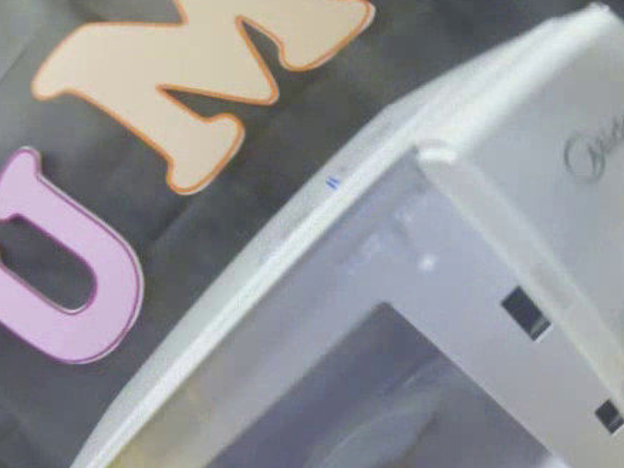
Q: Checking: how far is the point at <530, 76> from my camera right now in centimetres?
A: 10.6
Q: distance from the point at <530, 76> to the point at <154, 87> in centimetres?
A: 50.8
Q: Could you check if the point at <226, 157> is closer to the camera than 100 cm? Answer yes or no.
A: Yes.
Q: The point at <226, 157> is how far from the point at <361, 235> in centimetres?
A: 43.1
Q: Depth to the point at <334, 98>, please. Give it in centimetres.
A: 53.3
